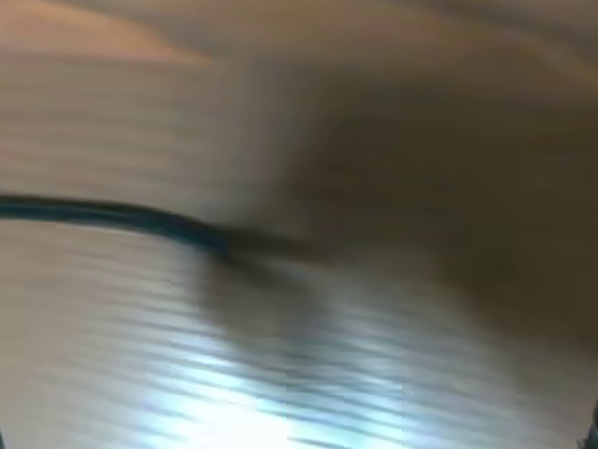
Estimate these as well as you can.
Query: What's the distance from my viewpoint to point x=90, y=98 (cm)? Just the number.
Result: 13.8
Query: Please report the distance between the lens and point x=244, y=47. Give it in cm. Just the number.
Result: 12.9
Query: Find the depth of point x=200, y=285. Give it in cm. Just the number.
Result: 13.4
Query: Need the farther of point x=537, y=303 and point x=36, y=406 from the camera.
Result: point x=36, y=406
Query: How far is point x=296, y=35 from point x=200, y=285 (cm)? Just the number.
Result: 5.9
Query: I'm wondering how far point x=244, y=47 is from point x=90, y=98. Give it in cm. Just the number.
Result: 3.9
